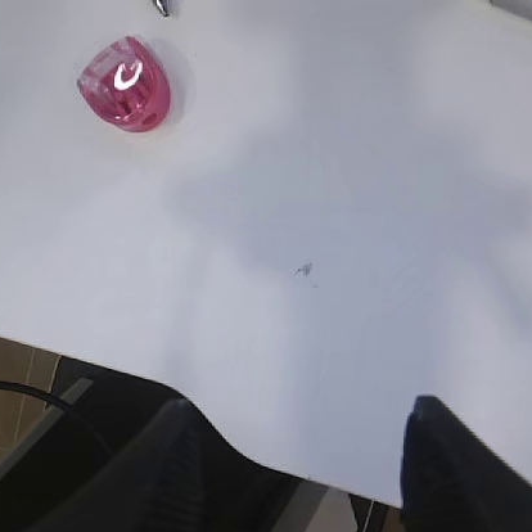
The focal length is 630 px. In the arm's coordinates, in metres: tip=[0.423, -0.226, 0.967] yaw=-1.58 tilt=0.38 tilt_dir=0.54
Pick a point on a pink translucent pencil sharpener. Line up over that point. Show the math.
Pink translucent pencil sharpener: pixel (124, 84)
Going straight down, the gripper lands at: (367, 299)
Error right in the image ≈ -0.114 m
Error up in the image ≈ 0.100 m
Image right, in the arm's axes = (cos(yaw), sin(yaw)) = (cos(-1.58), sin(-1.58)) = (-0.009, -1.000)
Image up, in the arm's axes = (-sin(yaw), cos(yaw)) = (1.000, -0.009)
Move = error right · image right + error up · image up = -0.114 · (-0.009, -1.000) + 0.100 · (1.000, -0.009) = (0.101, 0.113) m
New position = tip + move = (0.423, -0.226) + (0.101, 0.113) = (0.524, -0.113) m
Distance to move = √(0.101² + 0.113²) = 0.152 m
Already lined up (within 0.02 m)? 0.152 ≥ 0.02, so no
